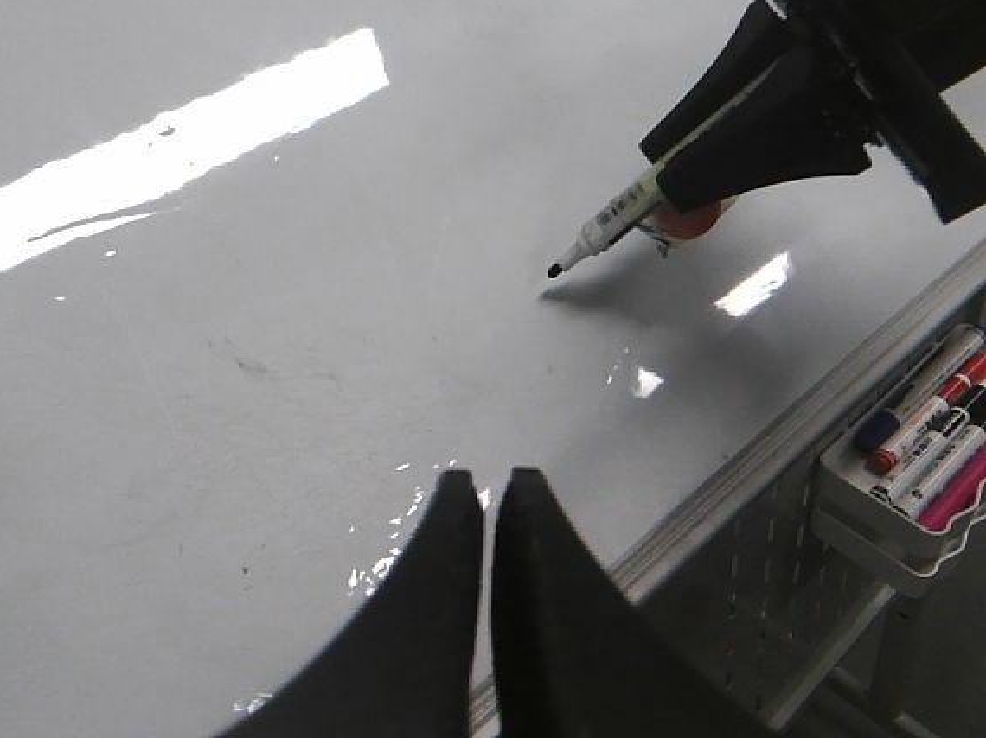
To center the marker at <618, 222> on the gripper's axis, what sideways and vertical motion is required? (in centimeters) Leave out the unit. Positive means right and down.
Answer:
(5.6, 2.4)
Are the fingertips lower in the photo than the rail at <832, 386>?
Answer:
yes
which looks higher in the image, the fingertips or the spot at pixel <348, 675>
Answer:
the fingertips
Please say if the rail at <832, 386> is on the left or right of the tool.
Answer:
right
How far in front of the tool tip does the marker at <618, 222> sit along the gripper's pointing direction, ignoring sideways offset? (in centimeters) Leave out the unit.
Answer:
23.5
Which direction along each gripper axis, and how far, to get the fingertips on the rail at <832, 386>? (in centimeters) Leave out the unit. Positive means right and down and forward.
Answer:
(17.2, 11.9, 27.5)
